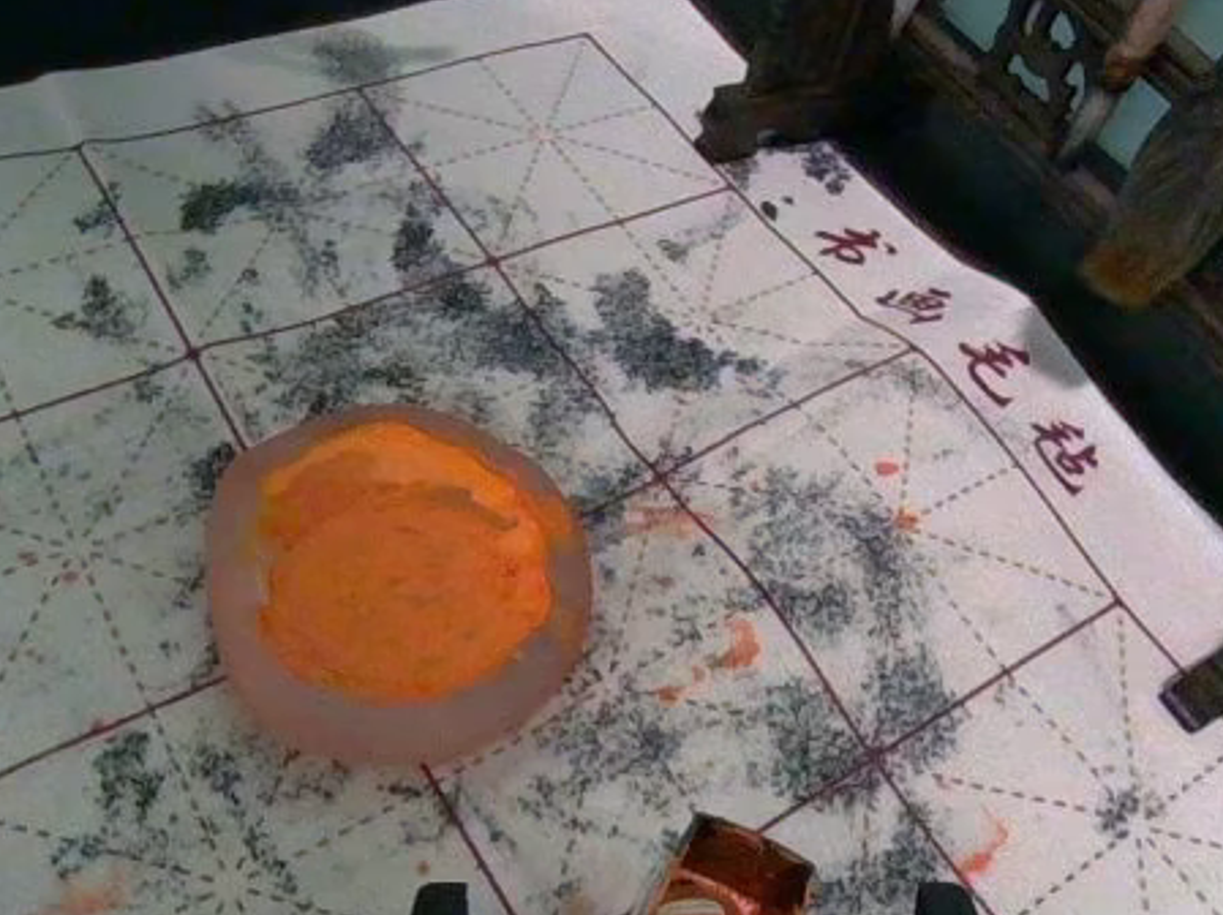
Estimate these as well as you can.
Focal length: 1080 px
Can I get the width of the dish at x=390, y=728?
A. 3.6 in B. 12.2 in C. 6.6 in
A
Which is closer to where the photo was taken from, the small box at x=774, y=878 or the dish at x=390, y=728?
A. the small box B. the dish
A
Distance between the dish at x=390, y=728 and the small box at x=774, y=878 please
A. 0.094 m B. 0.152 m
A
